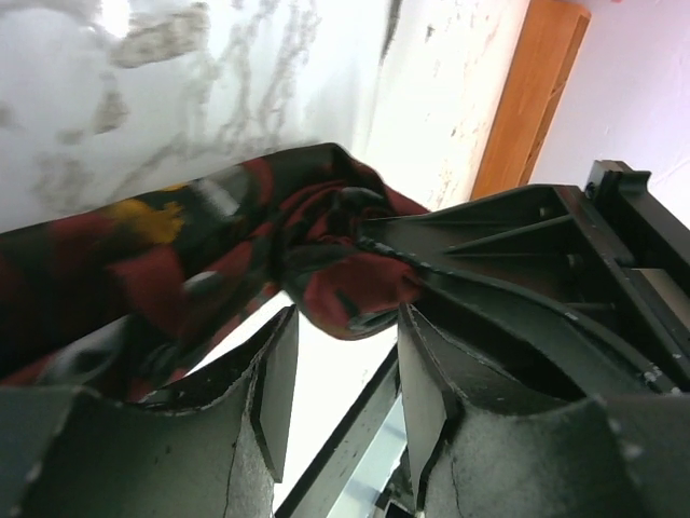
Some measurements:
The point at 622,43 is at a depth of 60.2 cm.
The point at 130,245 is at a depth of 9.6 cm.
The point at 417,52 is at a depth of 21.6 cm.
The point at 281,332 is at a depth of 11.4 cm.
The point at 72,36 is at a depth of 7.5 cm.
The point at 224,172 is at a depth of 12.2 cm.
